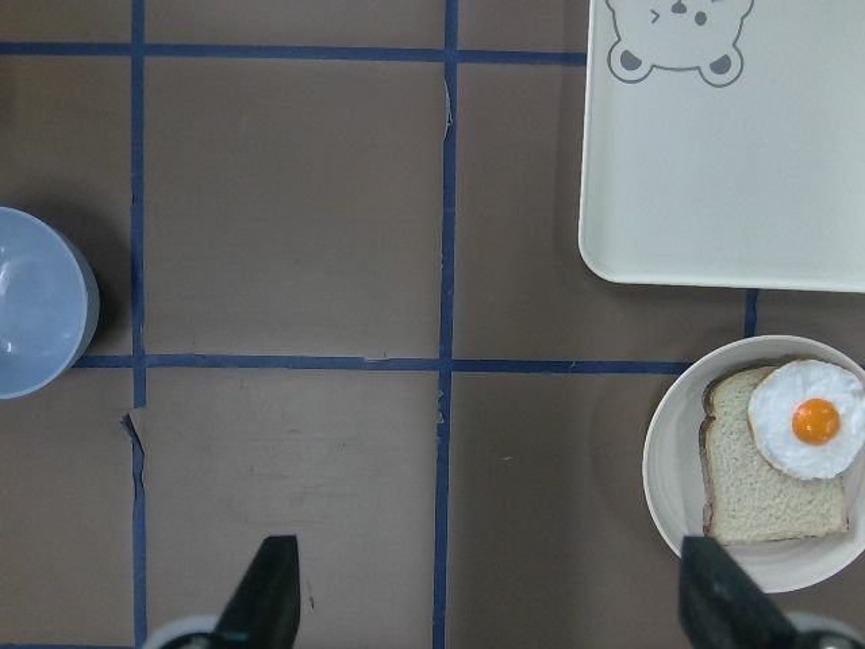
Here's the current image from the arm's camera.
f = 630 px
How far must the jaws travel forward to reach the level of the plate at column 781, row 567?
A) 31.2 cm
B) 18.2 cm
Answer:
A) 31.2 cm
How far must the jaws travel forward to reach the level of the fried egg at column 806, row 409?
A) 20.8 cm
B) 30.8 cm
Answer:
B) 30.8 cm
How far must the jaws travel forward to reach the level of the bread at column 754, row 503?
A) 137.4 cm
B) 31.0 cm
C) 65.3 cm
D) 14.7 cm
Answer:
B) 31.0 cm
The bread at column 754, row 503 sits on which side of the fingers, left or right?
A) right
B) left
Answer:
A) right
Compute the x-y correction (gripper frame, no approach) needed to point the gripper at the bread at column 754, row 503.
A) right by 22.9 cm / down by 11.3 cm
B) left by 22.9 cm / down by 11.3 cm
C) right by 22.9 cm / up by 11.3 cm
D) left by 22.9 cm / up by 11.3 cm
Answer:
A) right by 22.9 cm / down by 11.3 cm
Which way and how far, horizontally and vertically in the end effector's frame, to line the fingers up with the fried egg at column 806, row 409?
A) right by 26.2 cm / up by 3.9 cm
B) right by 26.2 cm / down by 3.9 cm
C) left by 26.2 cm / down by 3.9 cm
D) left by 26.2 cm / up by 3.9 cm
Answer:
B) right by 26.2 cm / down by 3.9 cm
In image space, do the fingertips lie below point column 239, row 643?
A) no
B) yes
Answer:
A) no
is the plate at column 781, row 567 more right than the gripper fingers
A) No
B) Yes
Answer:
B) Yes
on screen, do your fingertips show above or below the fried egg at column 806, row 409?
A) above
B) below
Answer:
B) below
